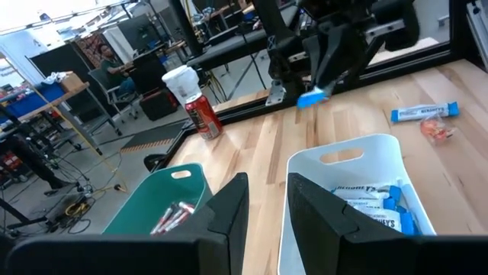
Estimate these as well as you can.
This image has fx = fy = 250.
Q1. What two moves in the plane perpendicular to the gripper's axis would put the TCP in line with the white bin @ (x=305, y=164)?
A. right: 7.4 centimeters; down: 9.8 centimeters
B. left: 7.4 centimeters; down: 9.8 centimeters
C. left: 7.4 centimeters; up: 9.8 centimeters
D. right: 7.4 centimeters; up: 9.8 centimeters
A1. A

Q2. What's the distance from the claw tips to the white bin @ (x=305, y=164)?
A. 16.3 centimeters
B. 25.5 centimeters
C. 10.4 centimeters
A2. B

